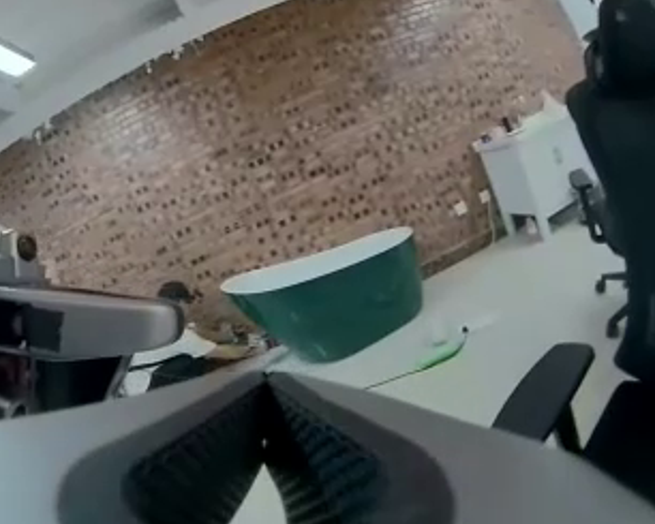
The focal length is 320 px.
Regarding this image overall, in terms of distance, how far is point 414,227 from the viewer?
2531 millimetres

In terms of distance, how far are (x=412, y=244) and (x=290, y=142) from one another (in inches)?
44.59

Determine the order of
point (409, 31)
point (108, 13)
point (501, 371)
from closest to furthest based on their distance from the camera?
point (501, 371) → point (108, 13) → point (409, 31)

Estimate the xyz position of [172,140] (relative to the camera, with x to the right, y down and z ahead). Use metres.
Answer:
(-1.146, -0.897, 2.108)

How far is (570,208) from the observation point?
246.4 centimetres

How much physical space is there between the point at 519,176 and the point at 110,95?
3182mm

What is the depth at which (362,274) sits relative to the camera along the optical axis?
1.876m

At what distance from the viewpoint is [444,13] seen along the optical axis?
225.4 cm

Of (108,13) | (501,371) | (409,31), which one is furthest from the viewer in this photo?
(409,31)

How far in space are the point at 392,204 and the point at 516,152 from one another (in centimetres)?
97.7

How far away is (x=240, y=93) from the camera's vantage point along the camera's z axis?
212.4 cm

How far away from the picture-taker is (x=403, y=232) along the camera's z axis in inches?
86.81

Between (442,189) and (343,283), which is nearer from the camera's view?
(343,283)

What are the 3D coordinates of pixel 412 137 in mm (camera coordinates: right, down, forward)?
(679, -944, 2396)

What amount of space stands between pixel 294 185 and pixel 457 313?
140.0cm

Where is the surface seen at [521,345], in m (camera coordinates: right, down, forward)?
(0.900, 0.401, 1.439)

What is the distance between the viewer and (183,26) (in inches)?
75.75

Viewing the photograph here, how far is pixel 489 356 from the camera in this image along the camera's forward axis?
1.480 metres

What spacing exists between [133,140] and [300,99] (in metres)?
1.328

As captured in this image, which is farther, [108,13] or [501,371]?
[108,13]

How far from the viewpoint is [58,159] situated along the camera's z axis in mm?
1968

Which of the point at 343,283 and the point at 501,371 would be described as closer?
the point at 501,371

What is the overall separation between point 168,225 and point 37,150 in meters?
1.364
